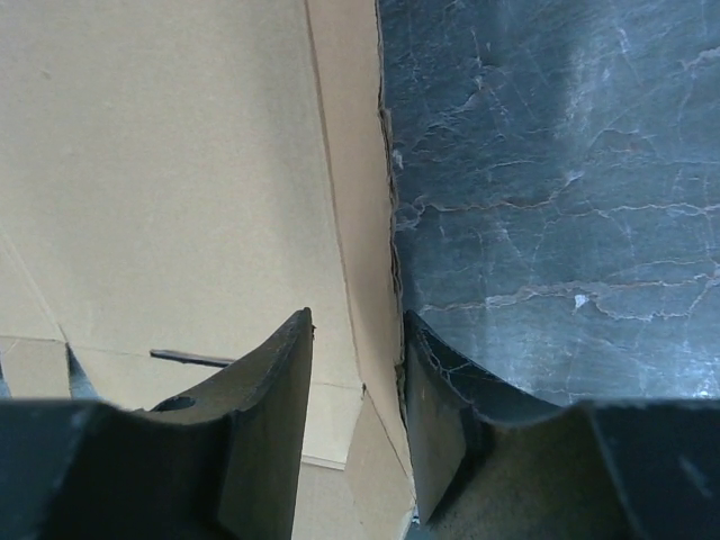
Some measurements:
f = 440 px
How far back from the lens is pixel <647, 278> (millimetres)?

140 mm

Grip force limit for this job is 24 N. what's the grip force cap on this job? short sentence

The grip force is capped at 24 N.

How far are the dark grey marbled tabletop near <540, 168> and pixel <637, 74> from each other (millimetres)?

33 mm

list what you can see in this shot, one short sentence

There's a piece of folded brown cardboard, a dark marbled surface with pale veins, and two black gripper fingers.

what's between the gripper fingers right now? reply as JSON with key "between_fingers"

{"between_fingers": "cardboard edge"}

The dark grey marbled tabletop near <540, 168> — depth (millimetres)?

132 mm

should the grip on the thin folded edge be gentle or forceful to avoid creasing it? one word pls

Gently

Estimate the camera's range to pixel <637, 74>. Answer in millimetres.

113 mm

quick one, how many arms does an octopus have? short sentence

An octopus has eight arms.

